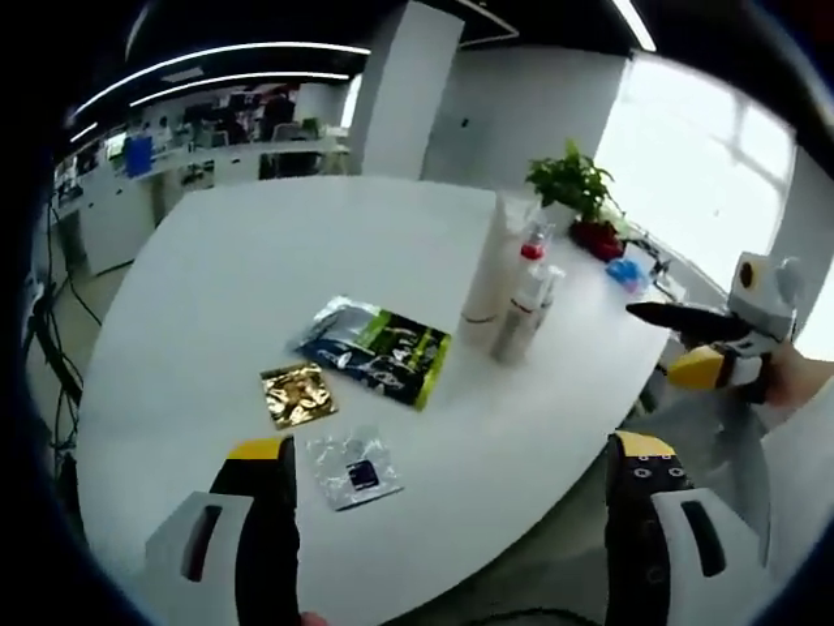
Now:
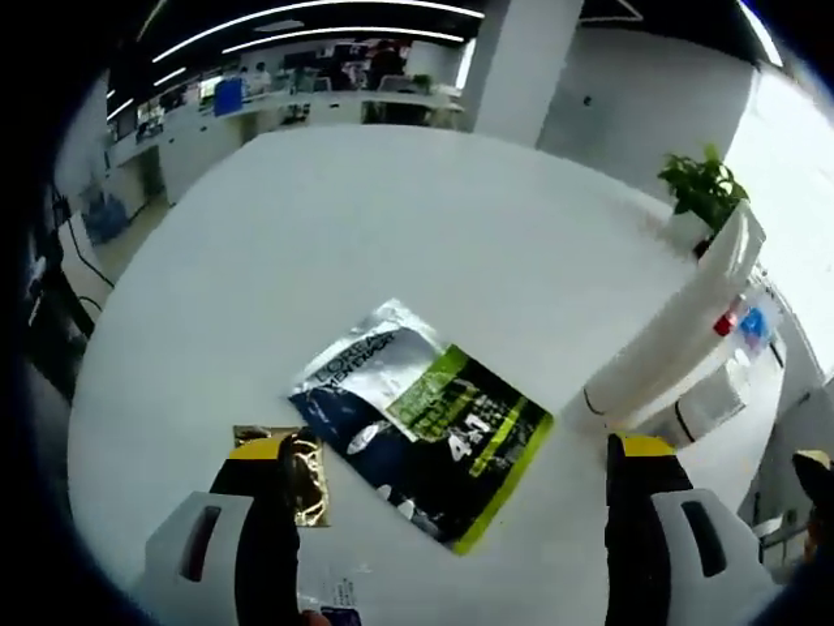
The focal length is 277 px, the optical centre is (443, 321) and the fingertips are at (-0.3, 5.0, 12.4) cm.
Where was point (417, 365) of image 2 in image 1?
[363, 323]
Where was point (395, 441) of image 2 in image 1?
[363, 357]
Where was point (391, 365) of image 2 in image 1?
[349, 325]
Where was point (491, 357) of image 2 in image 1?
[405, 313]
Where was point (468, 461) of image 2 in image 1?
[406, 360]
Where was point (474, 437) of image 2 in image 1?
[406, 349]
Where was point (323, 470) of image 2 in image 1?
[326, 379]
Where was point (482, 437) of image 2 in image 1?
[410, 348]
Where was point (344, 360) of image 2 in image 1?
[321, 326]
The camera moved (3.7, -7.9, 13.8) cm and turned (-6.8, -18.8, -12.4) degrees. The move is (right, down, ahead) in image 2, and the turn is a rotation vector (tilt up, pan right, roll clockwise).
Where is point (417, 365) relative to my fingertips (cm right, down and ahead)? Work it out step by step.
In image 1: (363, 323)
Lens distortion: small
Without the rotation = (363, 323) rotated by (6.8, 18.8, 12.4) degrees = (460, 283)
Parallax in y = 283 - 365 = -82 px
Pixels from centre = 283 - 321 = -38 px
Depth = (focal length · move down - pixels from centre · move ahead) / parallax = (277 · (-7.9) - (-38) · 13.8) / (-82) = (-2188.3 - (-524.4)) / (-82) = -1663.9 / (-82) = 20.3 cm
Right of the camera = (x - centre x) · depth / focal length = (417 - 443) · 20.3 / 277 = -1.9 cm
Down from the camera = (y - centre y) · depth / focal length = (365 - 321) · 20.3 / 277 = 3.2 cm
From the fingertips = (right, down, depth) - fingertips = (-1.9, 3.2, 20.3) - (-0.3, 5.0, 12.4) = (-1.6, -1.8, 7.9) cm
Would the fingertips close on that exact spot? no
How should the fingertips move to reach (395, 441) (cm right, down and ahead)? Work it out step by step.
In image 1: (363, 357)
Lens distortion: too large to triangulate
Depth by eye ≈ 15.6 cm
Right of the camera ≈ -3.0 cm
Down from the camera ≈ 7.3 cm
From the fingertips = (right, down, depth) - fingertips = (-3.0, 7.3, 15.6) - (-0.3, 5.0, 12.4) = (-2.7, 2.3, 3.2) cm
Would the fingertips close on that exact spot? no
